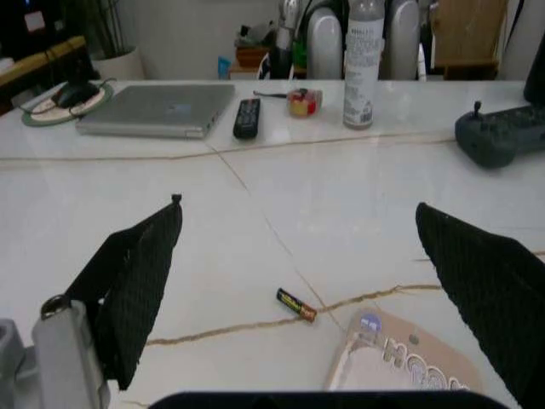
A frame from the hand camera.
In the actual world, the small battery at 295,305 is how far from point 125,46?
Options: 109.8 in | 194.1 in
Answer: 109.8 in
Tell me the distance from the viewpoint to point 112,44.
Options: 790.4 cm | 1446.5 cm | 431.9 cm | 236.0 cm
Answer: 236.0 cm
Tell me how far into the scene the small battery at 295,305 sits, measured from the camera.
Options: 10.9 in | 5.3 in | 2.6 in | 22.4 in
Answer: 10.9 in
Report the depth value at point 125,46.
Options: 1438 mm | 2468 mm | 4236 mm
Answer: 2468 mm
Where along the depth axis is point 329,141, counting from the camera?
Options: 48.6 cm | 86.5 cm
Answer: 48.6 cm
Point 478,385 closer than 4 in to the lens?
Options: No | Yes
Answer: No
